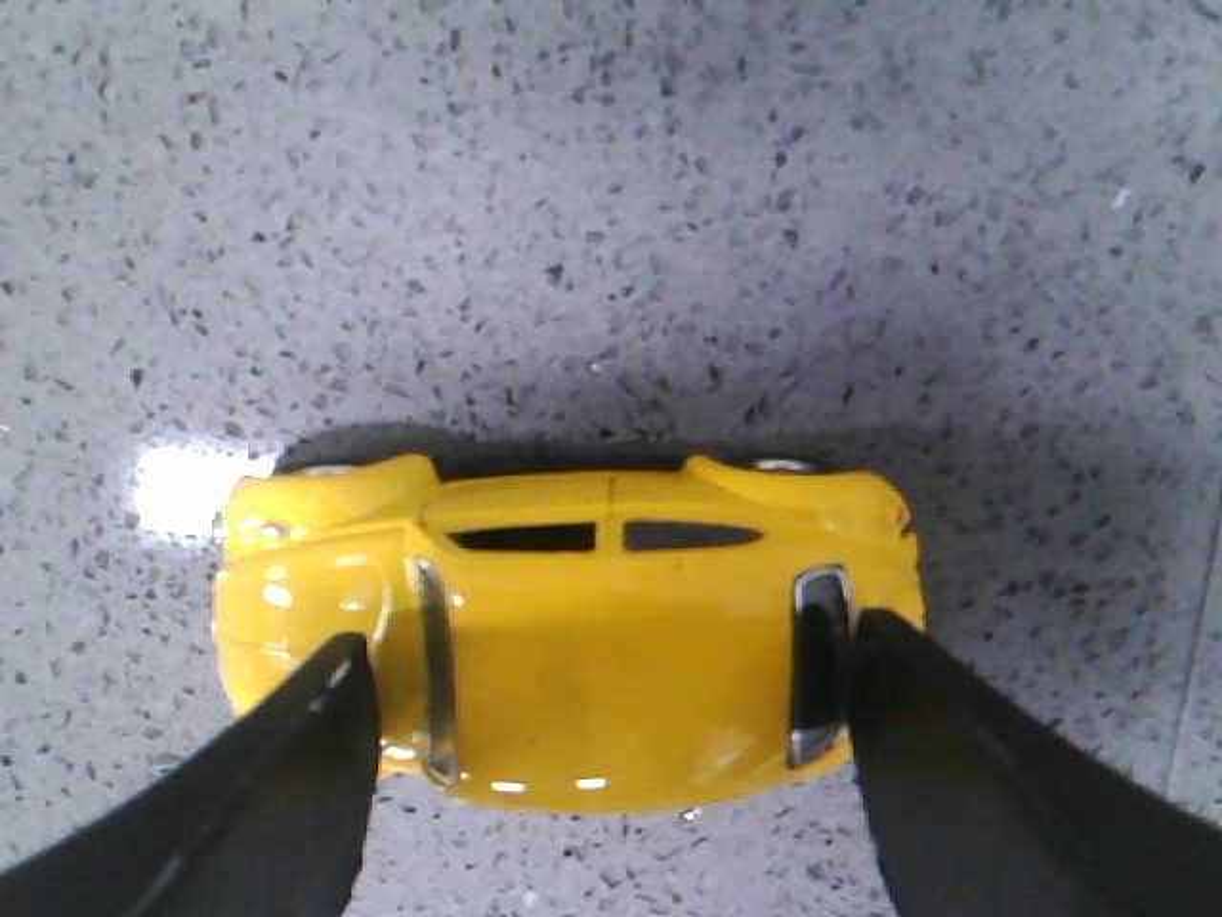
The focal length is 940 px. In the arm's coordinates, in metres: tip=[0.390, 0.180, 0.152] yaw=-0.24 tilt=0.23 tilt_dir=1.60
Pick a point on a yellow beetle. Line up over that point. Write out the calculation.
Yellow beetle: pixel (600, 640)
Where the gripper would land: (629, 692)
Offset right in the image ≈ -0.004 m
Offset up in the image ≈ 0.006 m
Image right, in the arm's axes = (cos(yaw), sin(yaw)) = (cos(-0.24), sin(-0.24)) = (0.971, -0.238)
Image up, in the arm's axes = (-sin(yaw), cos(yaw)) = (0.238, 0.971)
Move = offset right * image right + offset up * image up = -0.004 * (0.971, -0.238) + 0.006 * (0.238, 0.971) = (-0.002, 0.007) m
Target = tip + move = (0.390, 0.180) + (-0.002, 0.007) = (0.388, 0.187) m
Length of the move = sqrt((-0.002)^2 + 0.007^2) = 0.007 m
Lined up already (within 0.02 m)? 0.007 < 0.02, so yes
